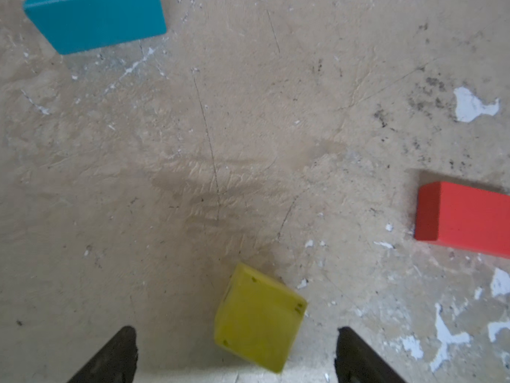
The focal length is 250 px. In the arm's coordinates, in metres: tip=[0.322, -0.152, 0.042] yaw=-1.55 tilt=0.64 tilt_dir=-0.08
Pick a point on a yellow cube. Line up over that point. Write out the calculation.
Yellow cube: pixel (259, 316)
Where the gripper would land: (234, 343)
Offset right in the image ~ 0.010 m
Offset up in the image ~ 0.009 m
Image right, in the arm's axes = (cos(yaw), sin(yaw)) = (cos(-1.55), sin(-1.55)) = (0.021, -1.000)
Image up, in the arm's axes = (-sin(yaw), cos(yaw)) = (1.000, 0.021)
Move = offset right * image right + offset up * image up = 0.010 * (0.021, -1.000) + 0.009 * (1.000, 0.021) = (0.009, -0.010) m
New position = tip + move = (0.322, -0.152) + (0.009, -0.010) = (0.331, -0.162) m
Length of the move = sqrt(0.009**2 + (-0.010)**2) = 0.013 m
Already lined up (within 0.02 m)? 0.013 < 0.02, so yes
